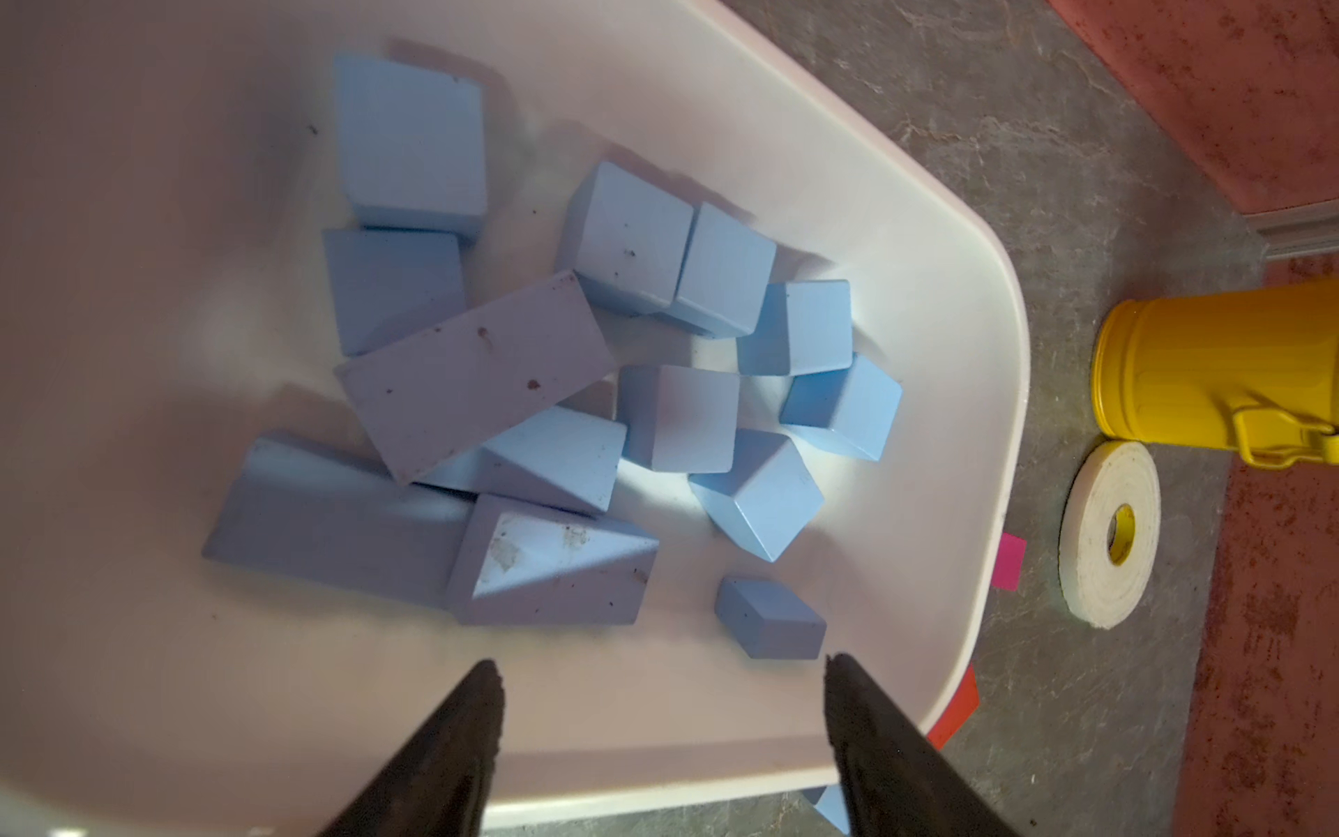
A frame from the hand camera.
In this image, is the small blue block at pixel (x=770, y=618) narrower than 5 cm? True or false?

true

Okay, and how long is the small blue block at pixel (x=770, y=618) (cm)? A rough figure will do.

about 4 cm

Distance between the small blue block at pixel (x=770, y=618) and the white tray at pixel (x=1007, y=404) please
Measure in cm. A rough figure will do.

about 11 cm

